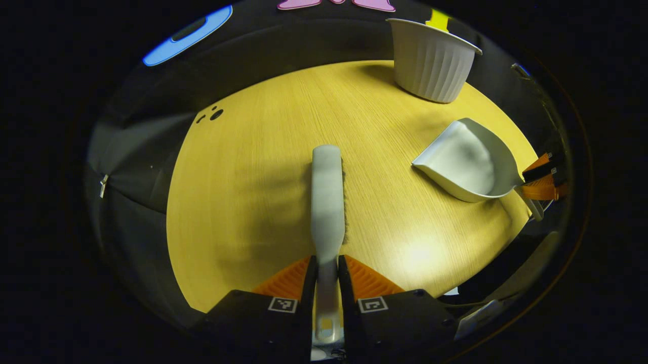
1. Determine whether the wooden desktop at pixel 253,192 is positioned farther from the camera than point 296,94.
No.
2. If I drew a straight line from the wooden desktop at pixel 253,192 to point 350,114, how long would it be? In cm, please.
25.1 centimetres.
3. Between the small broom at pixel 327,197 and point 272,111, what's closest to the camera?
The small broom at pixel 327,197.
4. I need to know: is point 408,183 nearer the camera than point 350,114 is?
Yes.
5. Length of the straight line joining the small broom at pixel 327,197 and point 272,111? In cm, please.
31.0 centimetres.
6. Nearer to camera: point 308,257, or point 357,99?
Point 308,257.
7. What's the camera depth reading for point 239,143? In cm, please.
31.3 centimetres.
